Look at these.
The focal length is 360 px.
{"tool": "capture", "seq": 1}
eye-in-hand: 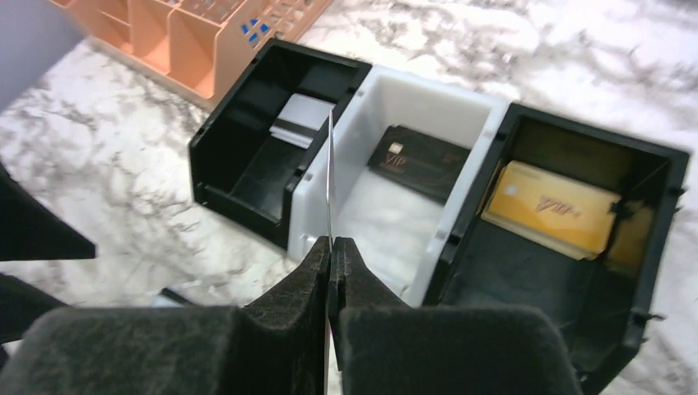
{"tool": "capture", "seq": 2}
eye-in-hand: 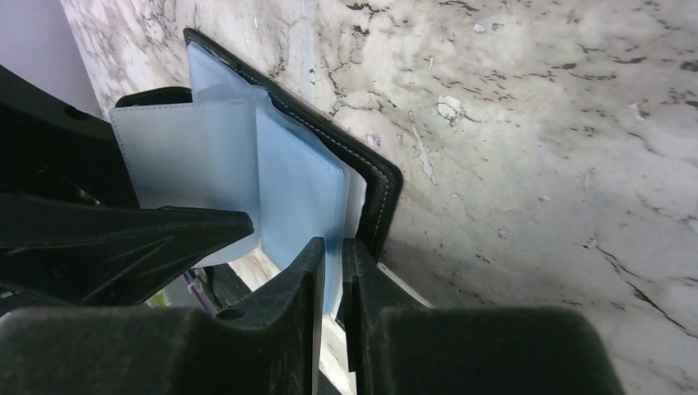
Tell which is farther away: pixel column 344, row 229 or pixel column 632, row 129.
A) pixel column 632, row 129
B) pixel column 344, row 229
B
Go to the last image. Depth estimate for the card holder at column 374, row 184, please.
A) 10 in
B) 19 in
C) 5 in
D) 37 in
C
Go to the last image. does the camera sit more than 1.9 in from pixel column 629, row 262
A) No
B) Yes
B
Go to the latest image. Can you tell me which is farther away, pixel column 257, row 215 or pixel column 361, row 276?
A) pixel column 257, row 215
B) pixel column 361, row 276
A
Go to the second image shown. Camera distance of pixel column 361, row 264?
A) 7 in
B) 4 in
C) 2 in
B
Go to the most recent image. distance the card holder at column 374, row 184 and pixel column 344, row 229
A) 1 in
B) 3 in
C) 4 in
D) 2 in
A
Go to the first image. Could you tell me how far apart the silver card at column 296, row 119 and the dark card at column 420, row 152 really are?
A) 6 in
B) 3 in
A
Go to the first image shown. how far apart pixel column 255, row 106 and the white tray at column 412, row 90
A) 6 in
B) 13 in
A
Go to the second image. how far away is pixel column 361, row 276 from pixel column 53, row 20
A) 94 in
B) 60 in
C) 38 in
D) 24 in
D
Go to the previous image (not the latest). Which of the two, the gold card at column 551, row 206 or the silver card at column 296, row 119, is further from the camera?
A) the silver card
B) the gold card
A
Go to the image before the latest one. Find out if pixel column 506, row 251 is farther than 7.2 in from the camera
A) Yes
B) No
A
